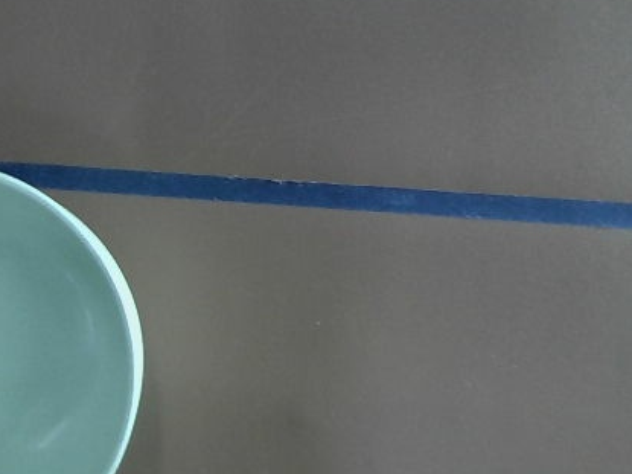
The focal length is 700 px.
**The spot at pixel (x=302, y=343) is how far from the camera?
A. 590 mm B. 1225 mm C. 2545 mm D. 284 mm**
D

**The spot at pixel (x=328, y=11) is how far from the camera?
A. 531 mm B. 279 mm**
B

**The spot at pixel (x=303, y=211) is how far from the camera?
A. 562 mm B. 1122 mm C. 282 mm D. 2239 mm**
C

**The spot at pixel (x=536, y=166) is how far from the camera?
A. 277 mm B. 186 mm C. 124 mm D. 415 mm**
A

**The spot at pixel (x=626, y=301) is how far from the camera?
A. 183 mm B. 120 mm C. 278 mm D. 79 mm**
C

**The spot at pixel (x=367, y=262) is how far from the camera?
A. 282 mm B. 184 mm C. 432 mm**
A

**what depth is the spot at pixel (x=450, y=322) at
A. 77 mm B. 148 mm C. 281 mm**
C

